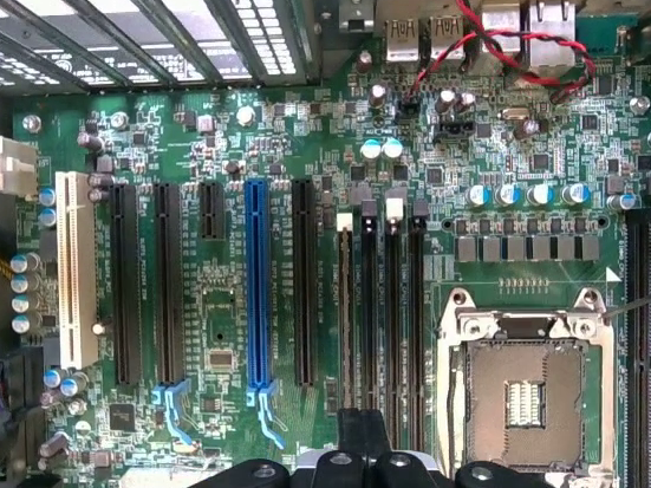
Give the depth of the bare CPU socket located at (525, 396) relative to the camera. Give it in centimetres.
Approx. 20.4 cm

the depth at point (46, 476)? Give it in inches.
Approx. 8.4 in

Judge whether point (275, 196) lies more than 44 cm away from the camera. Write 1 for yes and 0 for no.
0

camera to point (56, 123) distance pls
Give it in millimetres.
Approx. 213 mm

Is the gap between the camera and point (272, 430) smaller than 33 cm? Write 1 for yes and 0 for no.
1

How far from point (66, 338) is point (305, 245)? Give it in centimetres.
Approx. 11.2 cm

